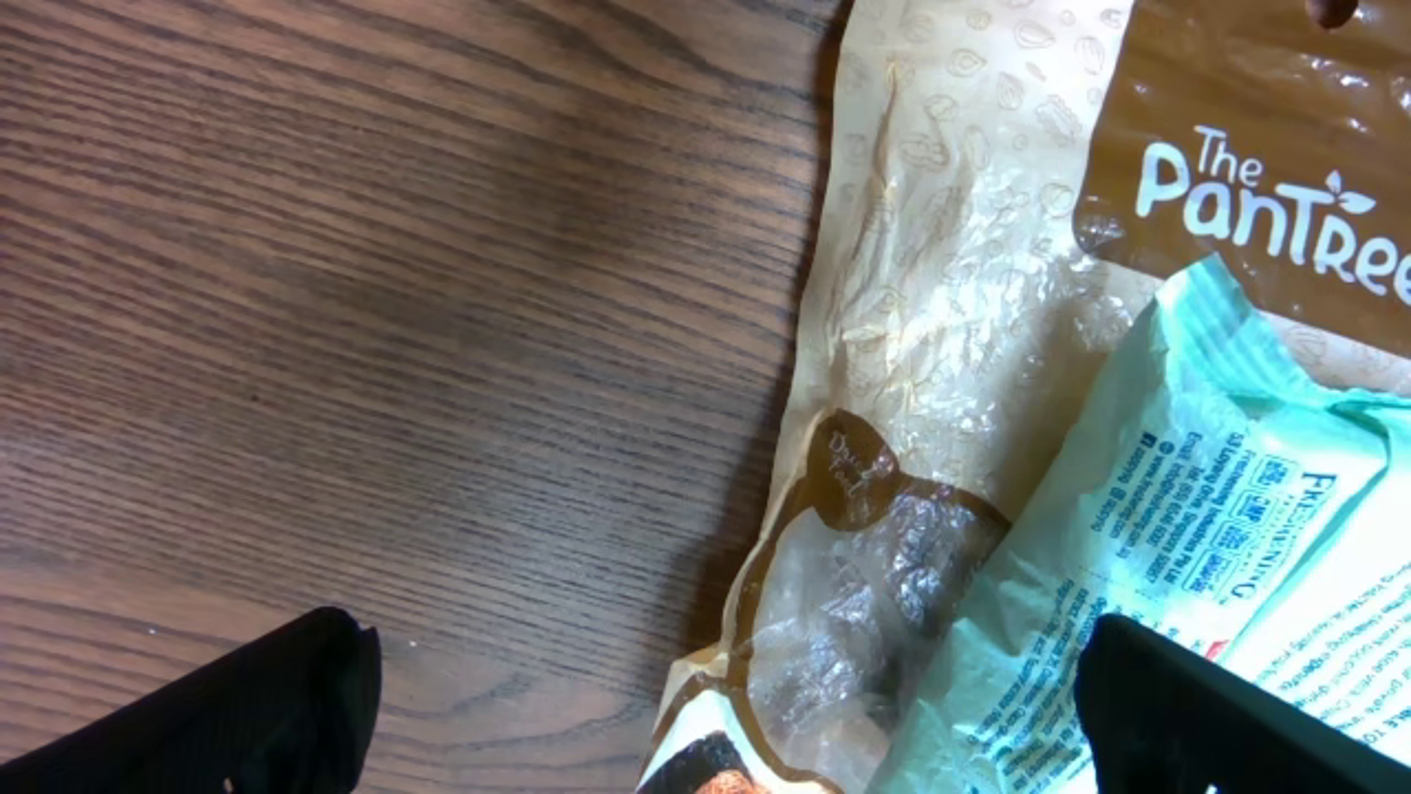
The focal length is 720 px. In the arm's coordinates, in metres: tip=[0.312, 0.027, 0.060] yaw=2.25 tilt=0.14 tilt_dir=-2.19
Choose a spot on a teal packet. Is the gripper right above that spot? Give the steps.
Teal packet: pixel (1207, 526)
Where the gripper would land: (716, 449)
Offset right in the image: about 0.067 m
Offset up in the image: about 0.018 m (measured parallel to the ground, though from here the point appears below the landing spot)
Image right, in the arm's axes = (cos(yaw), sin(yaw)) = (cos(2.25), sin(2.25)) = (-0.628, 0.778)
Image up, in the arm's axes = (-sin(yaw), cos(yaw)) = (-0.778, -0.628)
Move = offset right * image right + offset up * image up = 0.067 * (-0.628, 0.778) + 0.018 * (-0.778, -0.628) = (-0.056, 0.041) m
Goal = tip + move = (0.312, 0.027) + (-0.056, 0.041) = (0.256, 0.068) m
Distance to move = sqrt((-0.056)^2 + 0.041^2) = 0.069 m
Lined up (within 0.02 m)? 0.069 >= 0.02, so no
